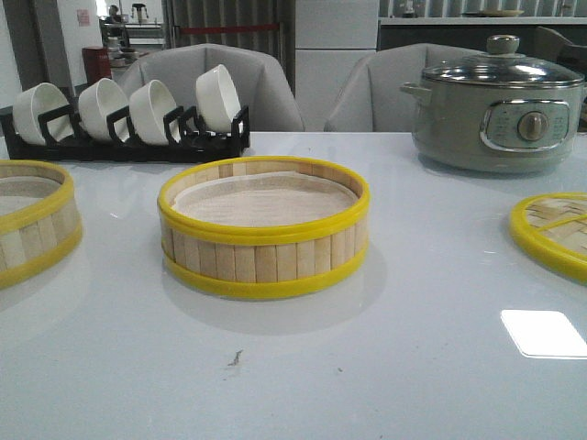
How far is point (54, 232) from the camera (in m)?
0.453
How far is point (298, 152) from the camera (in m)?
0.850
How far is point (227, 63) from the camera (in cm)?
109.1
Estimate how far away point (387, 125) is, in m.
1.079
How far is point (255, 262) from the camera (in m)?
0.388
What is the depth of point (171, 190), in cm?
49.5
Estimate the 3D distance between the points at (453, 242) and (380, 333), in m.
0.190
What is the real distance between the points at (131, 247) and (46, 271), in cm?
8.7
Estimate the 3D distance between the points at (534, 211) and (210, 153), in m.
0.488
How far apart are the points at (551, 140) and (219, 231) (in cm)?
51.4
